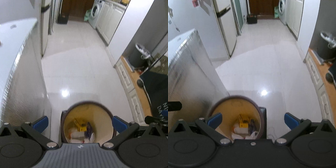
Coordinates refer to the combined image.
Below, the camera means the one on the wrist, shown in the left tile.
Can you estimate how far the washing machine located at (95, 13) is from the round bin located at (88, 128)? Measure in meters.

I'd say 2.476 m.

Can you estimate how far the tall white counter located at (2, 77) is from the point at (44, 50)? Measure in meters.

I'd say 1.180 m.

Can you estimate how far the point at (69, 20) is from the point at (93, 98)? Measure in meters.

I'd say 2.269 m.

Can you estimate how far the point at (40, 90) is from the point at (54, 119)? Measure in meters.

I'd say 0.498 m.

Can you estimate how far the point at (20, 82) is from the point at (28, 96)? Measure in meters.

I'd say 0.073 m.

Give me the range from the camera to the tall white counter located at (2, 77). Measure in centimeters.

14.3 cm or so.

